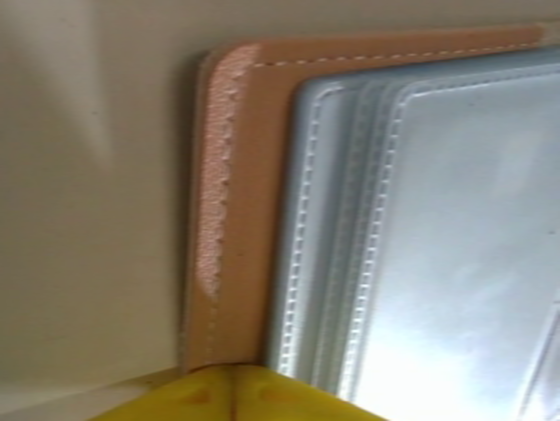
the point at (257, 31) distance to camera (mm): 70
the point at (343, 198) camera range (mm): 79
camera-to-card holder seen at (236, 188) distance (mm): 73
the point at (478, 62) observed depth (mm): 84
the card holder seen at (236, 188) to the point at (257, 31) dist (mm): 20
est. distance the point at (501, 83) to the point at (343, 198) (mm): 29
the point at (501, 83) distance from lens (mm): 83
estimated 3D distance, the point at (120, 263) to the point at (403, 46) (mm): 49
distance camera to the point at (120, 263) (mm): 75
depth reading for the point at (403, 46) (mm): 78
